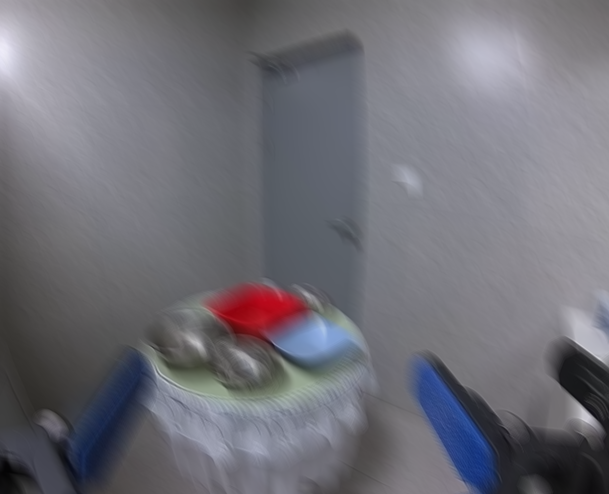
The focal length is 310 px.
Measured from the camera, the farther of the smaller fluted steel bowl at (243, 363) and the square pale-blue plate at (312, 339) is the square pale-blue plate.
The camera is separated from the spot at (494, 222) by 46.8 inches.
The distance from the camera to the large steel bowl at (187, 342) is 29.2 inches.
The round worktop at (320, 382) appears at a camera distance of 25.7 inches.
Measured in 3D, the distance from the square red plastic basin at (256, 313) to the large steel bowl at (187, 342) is 10.2 inches.
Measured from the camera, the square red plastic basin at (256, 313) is 37.3 inches away.
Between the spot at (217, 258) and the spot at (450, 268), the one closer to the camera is the spot at (450, 268).
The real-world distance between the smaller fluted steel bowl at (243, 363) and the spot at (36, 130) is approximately 59.5 inches.
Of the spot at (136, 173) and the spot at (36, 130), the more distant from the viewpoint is the spot at (136, 173).
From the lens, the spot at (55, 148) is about 45.7 inches away.
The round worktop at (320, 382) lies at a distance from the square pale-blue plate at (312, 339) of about 5.6 inches.
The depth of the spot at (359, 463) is 49.6 inches.
